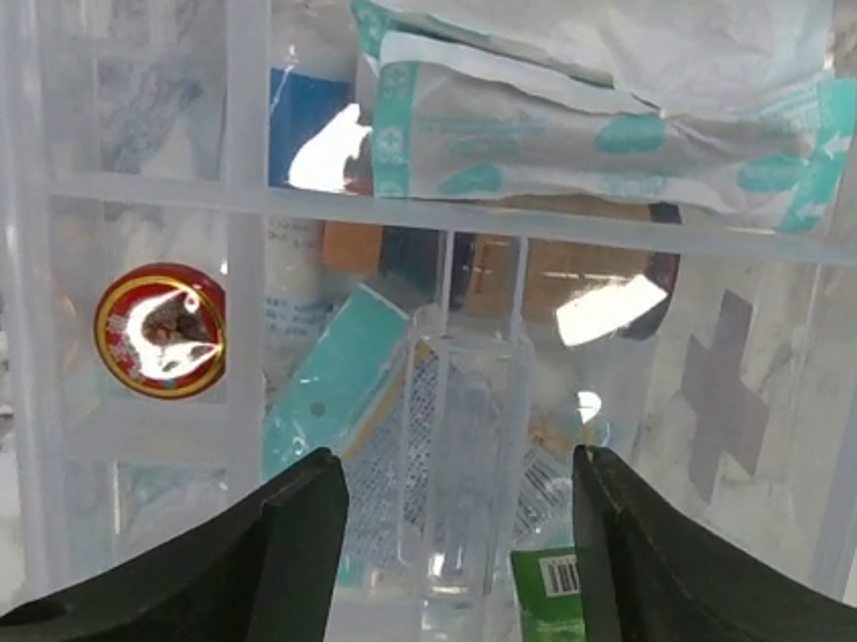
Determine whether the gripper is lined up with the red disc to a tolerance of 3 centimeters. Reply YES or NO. NO
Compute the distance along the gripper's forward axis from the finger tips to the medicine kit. approx. 3.3 centimeters
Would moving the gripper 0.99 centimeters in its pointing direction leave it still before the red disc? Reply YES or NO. YES
